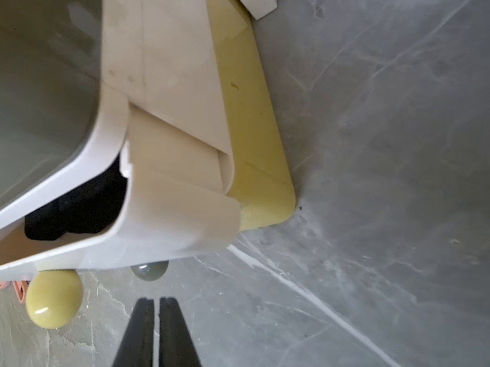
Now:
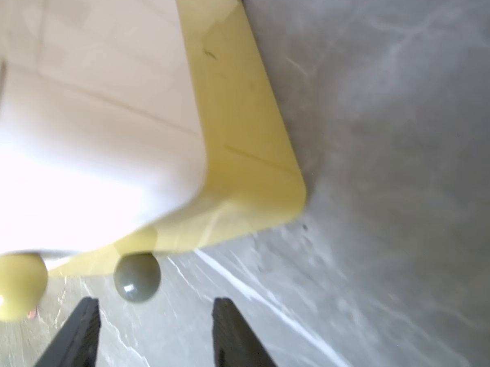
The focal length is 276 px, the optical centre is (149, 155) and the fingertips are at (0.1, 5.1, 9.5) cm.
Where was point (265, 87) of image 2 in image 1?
[266, 102]
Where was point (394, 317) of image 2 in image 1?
[366, 271]
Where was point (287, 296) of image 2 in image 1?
[284, 262]
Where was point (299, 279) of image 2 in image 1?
[294, 248]
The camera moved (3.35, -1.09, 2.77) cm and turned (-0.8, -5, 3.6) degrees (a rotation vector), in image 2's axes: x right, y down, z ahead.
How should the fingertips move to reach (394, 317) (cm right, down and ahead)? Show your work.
Same point in image 1: (366, 271)
Lens distortion: small
Without the rotation = (366, 271) rotated by (0.8, 5, -3.6) degrees = (414, 260)
Shift in y = 260 − 317 = -57 px
Pixels from centre = 260 − 155 = 105 px
Depth = (focal length × move down − pixels from centre × move ahead) / shift = (276 × (-1.09) − 105 × 2.77) / (-57) = (-300.84 − 290.85) / (-57) = -591.69 / (-57) = 10.4 cm
Right of the camera ≈ 9.2 cm
Down from the camera ≈ 5.8 cm
Offset = (right, down, depth) − fingertips = (9.2, 5.8, 10.4) − (0.1, 5.1, 9.5) = (9.1, 0.7, 0.9) cm
Between the fingers? no
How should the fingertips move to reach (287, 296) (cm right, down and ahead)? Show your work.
Same point in image 1: (284, 262)
Lens distortion: small
Without the rotation = (284, 262) rotated by (0.8, 5, -3.6) degrees = (321, 253)
Shift in y = 253 − 296 = -43 px
Pixels from centre = 253 − 155 = 98 px
Depth = (focal length × move down − pixels from centre × move ahead) / shift = (276 × (-1.09) − 98 × 2.77) / (-43) = (-300.84 − 271.46) / (-43) = -572.3 / (-43) = 13.3 cm
Right of the camera ≈ 6.6 cm
Down from the camera ≈ 6.4 cm
Offset = (right, down, depth) − fingertips = (6.6, 6.4, 13.3) − (0.1, 5.1, 9.5) = (6.5, 1.3, 3.8) cm
Between the fingers? no
